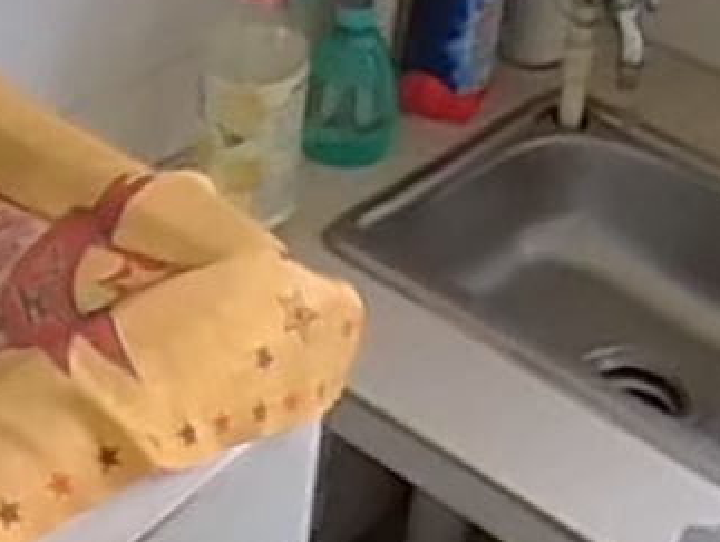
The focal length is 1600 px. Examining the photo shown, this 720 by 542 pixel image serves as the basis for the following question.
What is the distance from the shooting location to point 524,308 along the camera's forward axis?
144.1 centimetres

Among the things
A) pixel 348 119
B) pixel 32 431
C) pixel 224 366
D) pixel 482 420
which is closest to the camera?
pixel 32 431

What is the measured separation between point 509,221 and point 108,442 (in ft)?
3.373

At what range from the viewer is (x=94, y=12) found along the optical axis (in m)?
1.125

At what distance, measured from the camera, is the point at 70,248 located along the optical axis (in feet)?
1.669

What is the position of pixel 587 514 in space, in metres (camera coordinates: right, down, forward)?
(0.149, 0.160, 1.050)

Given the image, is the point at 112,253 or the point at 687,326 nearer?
the point at 112,253

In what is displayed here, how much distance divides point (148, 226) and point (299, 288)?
2.09 inches

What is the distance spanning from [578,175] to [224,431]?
984mm

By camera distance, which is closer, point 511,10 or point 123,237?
point 123,237

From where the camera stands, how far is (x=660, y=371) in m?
1.393

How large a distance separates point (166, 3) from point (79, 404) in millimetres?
748

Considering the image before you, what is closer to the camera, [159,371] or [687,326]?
[159,371]

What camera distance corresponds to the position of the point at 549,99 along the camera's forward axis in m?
1.436

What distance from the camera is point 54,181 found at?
0.535 meters

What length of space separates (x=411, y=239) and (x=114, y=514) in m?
0.885

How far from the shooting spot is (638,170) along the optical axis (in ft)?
4.604

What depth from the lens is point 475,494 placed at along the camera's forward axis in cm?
108.2

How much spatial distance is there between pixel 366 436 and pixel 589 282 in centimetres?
37.1

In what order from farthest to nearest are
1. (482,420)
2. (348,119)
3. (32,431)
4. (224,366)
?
(348,119)
(482,420)
(224,366)
(32,431)

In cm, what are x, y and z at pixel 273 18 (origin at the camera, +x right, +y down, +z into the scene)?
(-6.3, -18.0, 116.2)

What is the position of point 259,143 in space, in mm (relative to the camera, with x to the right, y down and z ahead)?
(-75, -94, 1192)

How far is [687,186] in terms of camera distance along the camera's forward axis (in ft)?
4.558
